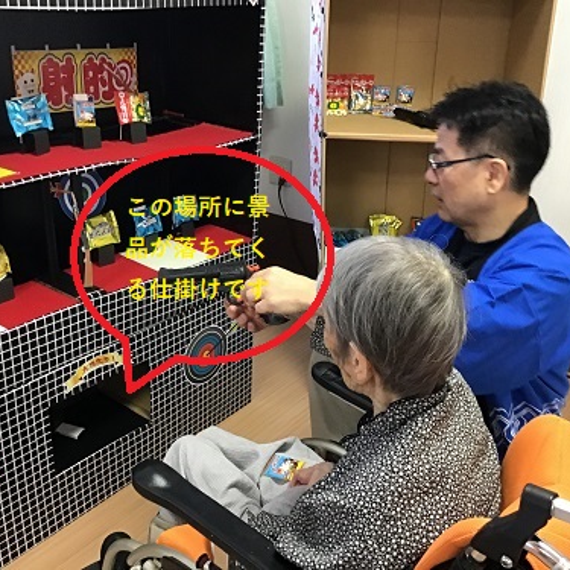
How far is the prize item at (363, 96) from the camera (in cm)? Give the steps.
Edges: (362, 74), (361, 113)
Actual span ≈ 13.2 cm
Span in pixels = √((362 - 361)² + (113 - 74)²) = 39 px
Focal length ≈ 680 px
Depth = focal length × actual span / span in pixels = 680 × 13.2 / 39 = 230.2 cm
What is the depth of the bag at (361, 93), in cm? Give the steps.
Edges: (362, 74), (361, 113)
Actual span ≈ 13.3 cm
Span in pixels = √((362 - 361)² + (113 - 74)²) = 39 px
Depth = focal length × actual span / span in pixels = 680 × 13.3 / 39 = 231.9 cm
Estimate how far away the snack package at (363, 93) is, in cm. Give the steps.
Edges: (362, 74), (361, 113)
Actual span ≈ 13.3 cm
Span in pixels = √((362 - 361)² + (113 - 74)²) = 39 px
Depth = focal length × actual span / span in pixels = 680 × 13.3 / 39 = 231.9 cm
